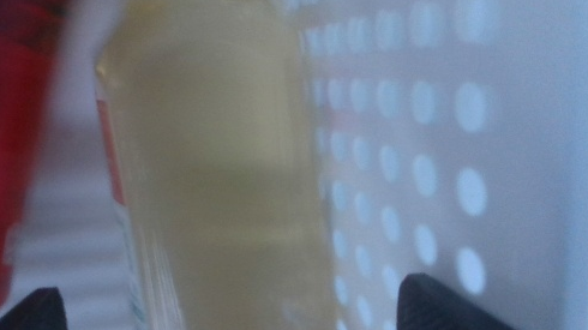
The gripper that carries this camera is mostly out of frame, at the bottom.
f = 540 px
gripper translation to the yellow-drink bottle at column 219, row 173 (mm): left by 4 / up by 6 / forward by 82
